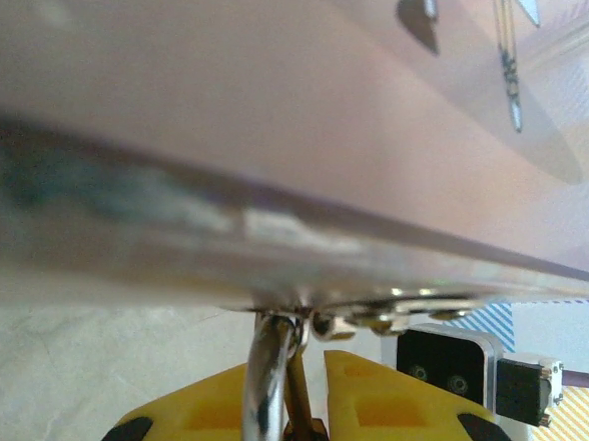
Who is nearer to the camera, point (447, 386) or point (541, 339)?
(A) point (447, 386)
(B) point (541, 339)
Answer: (A) point (447, 386)
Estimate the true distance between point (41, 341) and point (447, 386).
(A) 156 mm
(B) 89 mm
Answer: (A) 156 mm
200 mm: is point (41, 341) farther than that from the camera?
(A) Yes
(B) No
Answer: (B) No
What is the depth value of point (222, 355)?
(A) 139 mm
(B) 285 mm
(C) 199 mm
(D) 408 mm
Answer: (C) 199 mm
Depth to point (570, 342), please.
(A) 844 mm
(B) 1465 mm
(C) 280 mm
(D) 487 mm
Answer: (D) 487 mm
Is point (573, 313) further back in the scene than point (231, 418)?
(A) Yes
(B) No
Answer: (A) Yes
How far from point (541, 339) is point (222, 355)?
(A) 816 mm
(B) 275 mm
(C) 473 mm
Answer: (C) 473 mm
